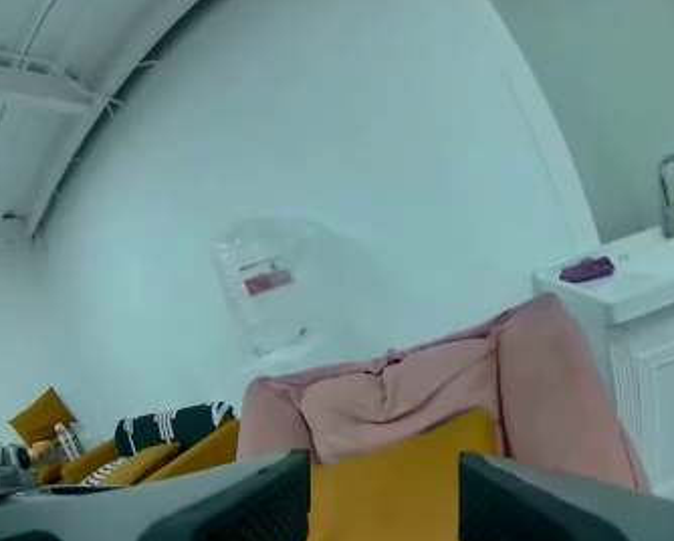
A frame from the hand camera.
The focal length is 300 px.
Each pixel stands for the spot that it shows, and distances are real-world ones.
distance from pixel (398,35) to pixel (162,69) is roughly 143 centimetres
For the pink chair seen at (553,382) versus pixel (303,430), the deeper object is pixel (303,430).
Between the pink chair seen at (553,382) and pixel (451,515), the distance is 21 centimetres.
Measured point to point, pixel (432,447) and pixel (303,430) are 28 centimetres apart.
